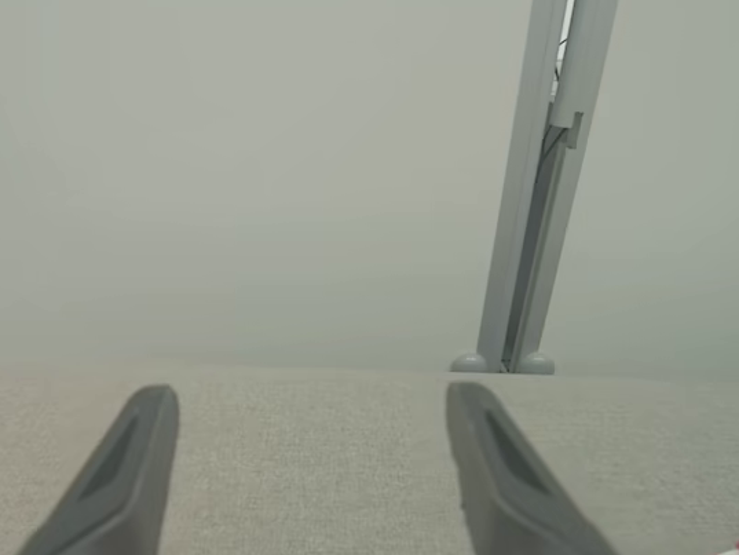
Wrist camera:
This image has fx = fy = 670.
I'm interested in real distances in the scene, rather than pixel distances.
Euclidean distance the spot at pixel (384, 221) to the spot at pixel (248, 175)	15.0 cm
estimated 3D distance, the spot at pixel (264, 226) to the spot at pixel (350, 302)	12.7 cm
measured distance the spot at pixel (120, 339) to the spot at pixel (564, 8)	58.3 cm
